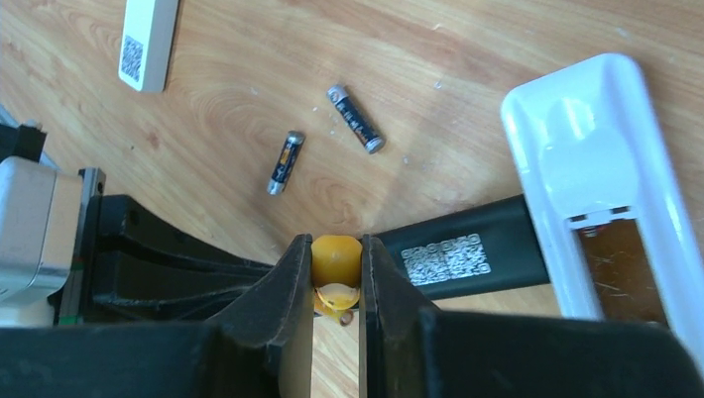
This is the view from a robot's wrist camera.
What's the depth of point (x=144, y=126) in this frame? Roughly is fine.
35 cm
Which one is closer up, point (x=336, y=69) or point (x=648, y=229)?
point (x=648, y=229)
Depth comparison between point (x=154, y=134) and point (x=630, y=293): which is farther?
point (x=154, y=134)
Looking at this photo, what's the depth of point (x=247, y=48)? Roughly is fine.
27 cm
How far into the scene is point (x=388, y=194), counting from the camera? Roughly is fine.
23 cm
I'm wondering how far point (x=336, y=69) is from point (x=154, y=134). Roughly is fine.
19 cm
